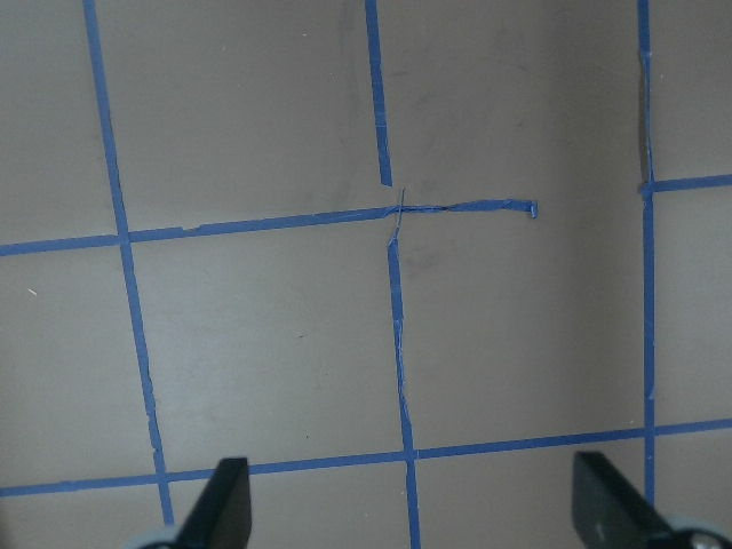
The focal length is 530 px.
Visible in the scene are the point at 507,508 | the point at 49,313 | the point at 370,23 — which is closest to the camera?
the point at 370,23

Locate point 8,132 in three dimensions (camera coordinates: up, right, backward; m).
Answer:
(0.124, -0.326, -0.470)

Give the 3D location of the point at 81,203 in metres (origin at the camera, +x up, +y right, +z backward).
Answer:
(0.062, -0.266, -0.482)

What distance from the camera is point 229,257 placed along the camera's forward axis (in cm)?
49.2

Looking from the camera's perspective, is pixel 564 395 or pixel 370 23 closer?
pixel 370 23

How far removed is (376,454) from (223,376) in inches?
6.66

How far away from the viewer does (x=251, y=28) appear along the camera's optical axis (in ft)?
1.508

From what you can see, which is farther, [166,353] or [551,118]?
[166,353]

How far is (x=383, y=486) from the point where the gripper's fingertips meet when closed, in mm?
404

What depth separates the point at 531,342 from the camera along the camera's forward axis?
1.670 ft

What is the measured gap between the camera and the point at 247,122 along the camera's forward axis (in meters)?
0.473

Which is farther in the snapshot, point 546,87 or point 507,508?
point 507,508

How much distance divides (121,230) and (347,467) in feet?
1.029

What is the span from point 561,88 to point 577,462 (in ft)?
1.338

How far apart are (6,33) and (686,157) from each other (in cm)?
61.7

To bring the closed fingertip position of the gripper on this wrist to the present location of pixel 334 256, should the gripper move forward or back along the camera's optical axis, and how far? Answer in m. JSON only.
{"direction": "forward", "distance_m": 0.334}

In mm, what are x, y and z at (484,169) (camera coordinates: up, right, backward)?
(92, 102, -482)

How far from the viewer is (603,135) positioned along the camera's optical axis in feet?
1.570

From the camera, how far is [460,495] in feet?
1.754

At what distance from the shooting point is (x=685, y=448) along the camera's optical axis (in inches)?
20.84

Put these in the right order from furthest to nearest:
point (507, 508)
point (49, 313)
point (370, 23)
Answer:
point (507, 508) > point (49, 313) > point (370, 23)

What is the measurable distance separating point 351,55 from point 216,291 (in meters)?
0.247

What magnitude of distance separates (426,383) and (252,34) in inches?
14.05

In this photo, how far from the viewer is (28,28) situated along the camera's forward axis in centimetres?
45.7

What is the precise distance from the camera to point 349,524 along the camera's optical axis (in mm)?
538

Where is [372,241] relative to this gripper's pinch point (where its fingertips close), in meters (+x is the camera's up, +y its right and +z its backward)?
(0.087, -0.011, -0.332)

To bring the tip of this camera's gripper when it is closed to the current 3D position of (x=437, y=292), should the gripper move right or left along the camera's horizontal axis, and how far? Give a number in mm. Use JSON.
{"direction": "right", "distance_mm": 50}
